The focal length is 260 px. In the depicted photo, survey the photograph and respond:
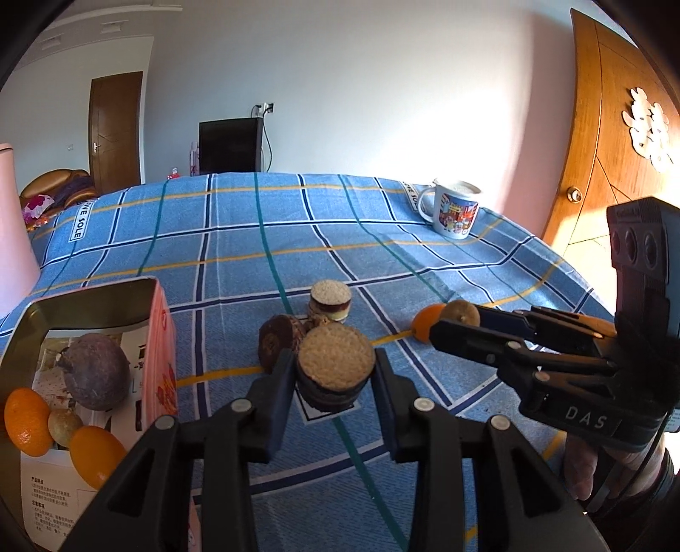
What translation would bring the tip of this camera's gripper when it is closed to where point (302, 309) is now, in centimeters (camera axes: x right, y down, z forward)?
(-2.6, -1.8, 9.5)

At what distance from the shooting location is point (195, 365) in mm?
158

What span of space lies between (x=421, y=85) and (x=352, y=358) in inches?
51.04

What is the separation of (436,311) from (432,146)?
3.640 feet

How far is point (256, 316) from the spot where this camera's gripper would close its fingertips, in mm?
100

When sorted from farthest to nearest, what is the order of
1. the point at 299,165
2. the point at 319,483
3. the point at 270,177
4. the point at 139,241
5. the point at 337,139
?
the point at 299,165
the point at 337,139
the point at 270,177
the point at 139,241
the point at 319,483

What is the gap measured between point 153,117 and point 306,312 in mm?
3999

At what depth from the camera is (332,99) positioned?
3.717ft

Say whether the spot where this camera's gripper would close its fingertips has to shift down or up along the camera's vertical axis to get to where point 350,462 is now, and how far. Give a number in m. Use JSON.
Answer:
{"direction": "down", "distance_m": 0.060}

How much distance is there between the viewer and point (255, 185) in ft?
1.257

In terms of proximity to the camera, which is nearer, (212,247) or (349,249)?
(212,247)

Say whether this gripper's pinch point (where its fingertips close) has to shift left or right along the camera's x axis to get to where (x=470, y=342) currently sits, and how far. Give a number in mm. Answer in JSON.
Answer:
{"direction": "right", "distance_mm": 69}

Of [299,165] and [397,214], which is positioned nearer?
[397,214]

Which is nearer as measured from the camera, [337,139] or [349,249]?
[349,249]

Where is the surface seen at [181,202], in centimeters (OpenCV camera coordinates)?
(-22.8, -13.3, 32.8)

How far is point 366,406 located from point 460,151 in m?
1.175

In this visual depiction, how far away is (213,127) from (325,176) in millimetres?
1672

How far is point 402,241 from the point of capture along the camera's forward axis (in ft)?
1.225

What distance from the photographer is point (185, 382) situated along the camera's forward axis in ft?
0.479

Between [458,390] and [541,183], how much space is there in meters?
1.063

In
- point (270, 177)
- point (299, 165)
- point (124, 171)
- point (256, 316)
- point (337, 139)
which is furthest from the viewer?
point (124, 171)

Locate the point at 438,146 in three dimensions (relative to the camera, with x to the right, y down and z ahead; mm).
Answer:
(482, -654, 980)

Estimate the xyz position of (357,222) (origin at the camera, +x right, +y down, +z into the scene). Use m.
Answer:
(0.039, -0.109, 0.408)

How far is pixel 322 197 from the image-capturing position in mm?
414

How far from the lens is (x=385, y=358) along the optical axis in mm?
107

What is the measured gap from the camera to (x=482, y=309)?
147 millimetres

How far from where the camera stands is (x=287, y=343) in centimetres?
15.0
